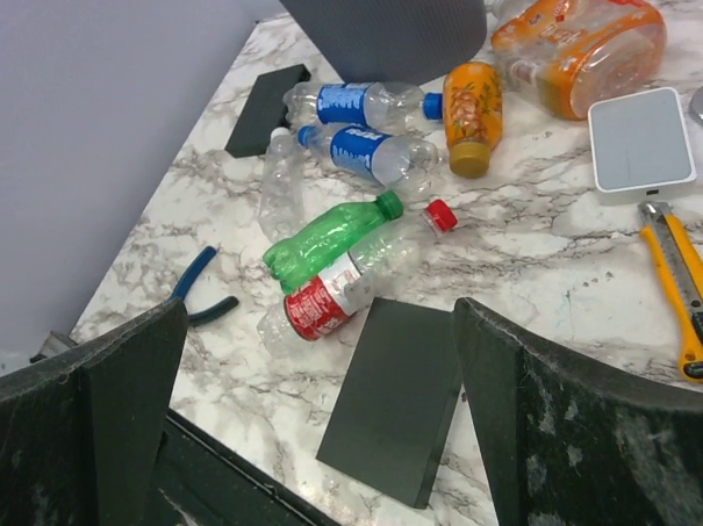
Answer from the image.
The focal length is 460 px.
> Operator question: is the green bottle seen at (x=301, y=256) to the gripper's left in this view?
Yep
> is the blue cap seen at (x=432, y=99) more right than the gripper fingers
Yep
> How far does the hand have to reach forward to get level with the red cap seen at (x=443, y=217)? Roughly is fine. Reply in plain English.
Roughly 0.22 m ahead of the tips.
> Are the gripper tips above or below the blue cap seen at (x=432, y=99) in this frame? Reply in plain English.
In the frame, the gripper tips are below the blue cap seen at (x=432, y=99).
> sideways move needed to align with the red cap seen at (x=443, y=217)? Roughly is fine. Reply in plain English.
My estimate is 0.11 m to the right.
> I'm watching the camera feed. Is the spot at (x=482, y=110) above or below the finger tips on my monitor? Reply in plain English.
The spot at (x=482, y=110) appears above the finger tips in the photo.
